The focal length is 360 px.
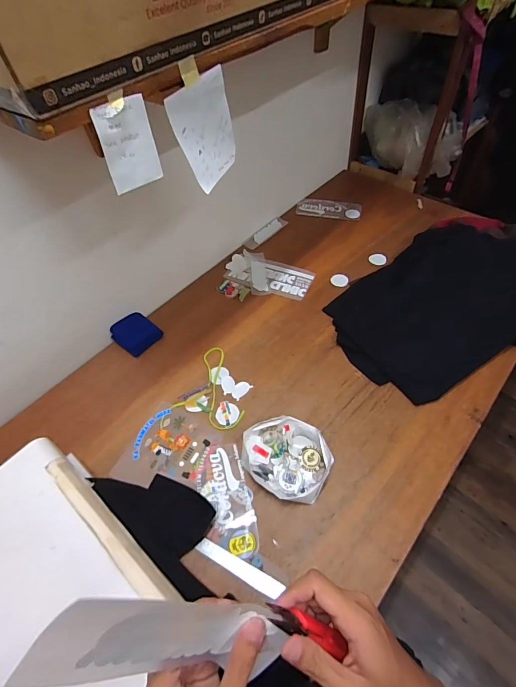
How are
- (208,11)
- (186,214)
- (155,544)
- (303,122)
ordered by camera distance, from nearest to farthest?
(208,11) → (155,544) → (186,214) → (303,122)

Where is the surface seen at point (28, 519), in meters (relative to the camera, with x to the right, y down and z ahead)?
(-0.391, 0.300, 0.608)

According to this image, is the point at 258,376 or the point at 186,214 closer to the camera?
the point at 258,376

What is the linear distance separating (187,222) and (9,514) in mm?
838

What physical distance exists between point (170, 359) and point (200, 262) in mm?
370

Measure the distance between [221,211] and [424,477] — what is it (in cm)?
94.5

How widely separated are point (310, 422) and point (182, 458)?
314 millimetres

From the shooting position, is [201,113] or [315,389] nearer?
[201,113]

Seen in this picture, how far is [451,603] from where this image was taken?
1.269m

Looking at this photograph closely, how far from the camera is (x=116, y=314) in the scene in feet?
3.411

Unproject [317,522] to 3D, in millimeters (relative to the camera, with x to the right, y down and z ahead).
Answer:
(123, 368, 735)

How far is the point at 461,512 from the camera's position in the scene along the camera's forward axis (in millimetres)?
1423

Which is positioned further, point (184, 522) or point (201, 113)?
point (184, 522)

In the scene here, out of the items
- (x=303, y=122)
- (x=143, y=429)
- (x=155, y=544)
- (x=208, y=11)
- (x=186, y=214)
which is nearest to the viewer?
(x=208, y=11)

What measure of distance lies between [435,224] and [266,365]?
0.812 metres

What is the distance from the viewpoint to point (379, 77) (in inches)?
55.48

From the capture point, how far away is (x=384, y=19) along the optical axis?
1.191 meters

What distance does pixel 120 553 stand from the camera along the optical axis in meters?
0.578

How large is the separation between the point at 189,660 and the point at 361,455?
2.032 ft

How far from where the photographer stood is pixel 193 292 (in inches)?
46.18

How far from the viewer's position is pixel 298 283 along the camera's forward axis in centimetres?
115.8

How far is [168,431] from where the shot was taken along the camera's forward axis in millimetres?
875

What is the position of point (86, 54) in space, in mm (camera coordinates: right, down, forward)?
(-194, -327, 404)
